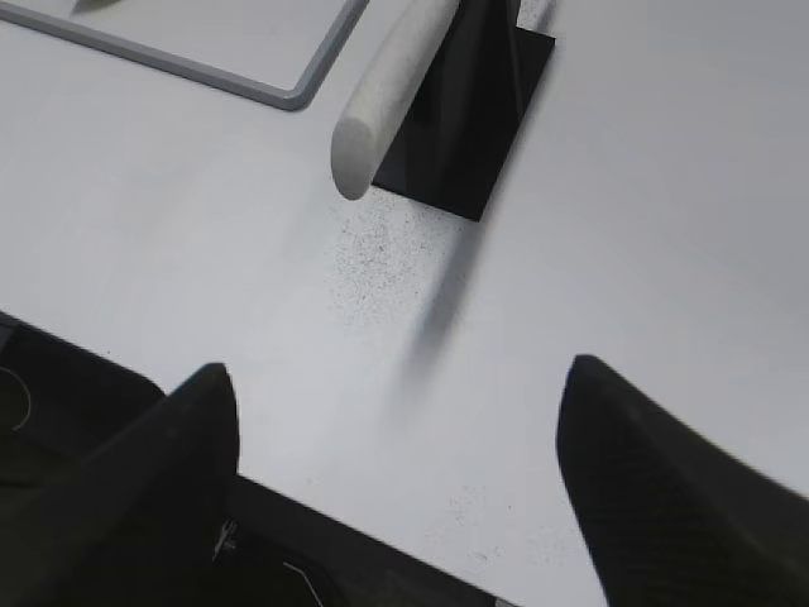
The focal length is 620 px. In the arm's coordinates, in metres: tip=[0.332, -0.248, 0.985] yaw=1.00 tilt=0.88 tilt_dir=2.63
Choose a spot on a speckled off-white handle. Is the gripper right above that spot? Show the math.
Speckled off-white handle: pixel (374, 113)
Going straight down, the gripper lands at: (422, 513)
Offset right in the image ≈ -0.010 m
Offset up in the image ≈ 0.119 m
Image right, in the arm's axes = (cos(yaw), sin(yaw)) = (cos(1.00), sin(1.00)) = (0.540, 0.841)
Image up, in the arm's axes = (-sin(yaw), cos(yaw)) = (-0.841, 0.540)
Move = offset right × image right + offset up × image up = -0.010 × (0.540, 0.841) + 0.119 × (-0.841, 0.540) = (-0.105, 0.056) m
Target = tip + move = (0.332, -0.248) + (-0.105, 0.056) = (0.227, -0.192) m
Length of the move = √((-0.105)² + 0.056²) = 0.119 m
Lined up (within 0.02 m)? 0.119 ≥ 0.02, so no
